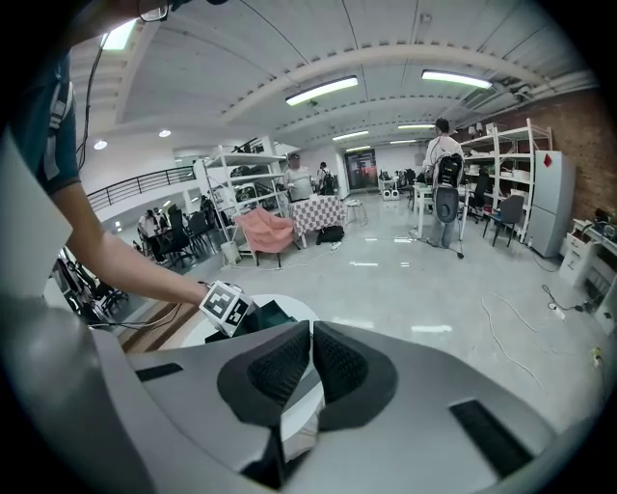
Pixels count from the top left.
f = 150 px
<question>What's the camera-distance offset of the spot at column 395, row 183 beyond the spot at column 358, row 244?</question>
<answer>15.7 feet</answer>
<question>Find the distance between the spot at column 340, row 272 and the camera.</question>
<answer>9.2 feet</answer>
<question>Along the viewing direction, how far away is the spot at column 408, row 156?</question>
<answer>27.5 feet</answer>
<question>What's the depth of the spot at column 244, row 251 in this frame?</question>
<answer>14.9 feet</answer>
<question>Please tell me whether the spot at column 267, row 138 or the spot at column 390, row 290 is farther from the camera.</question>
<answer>the spot at column 267, row 138</answer>
